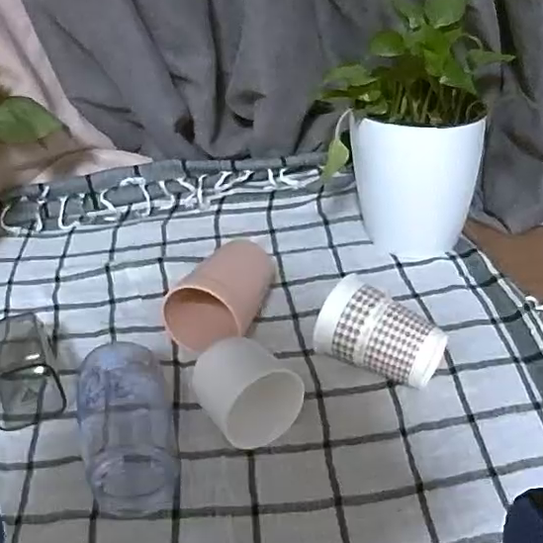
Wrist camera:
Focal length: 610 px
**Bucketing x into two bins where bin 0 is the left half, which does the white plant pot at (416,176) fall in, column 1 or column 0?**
column 1

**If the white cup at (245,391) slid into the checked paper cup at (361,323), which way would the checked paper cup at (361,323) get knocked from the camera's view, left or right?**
right

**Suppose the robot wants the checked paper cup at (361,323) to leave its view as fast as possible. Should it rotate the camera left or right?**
left

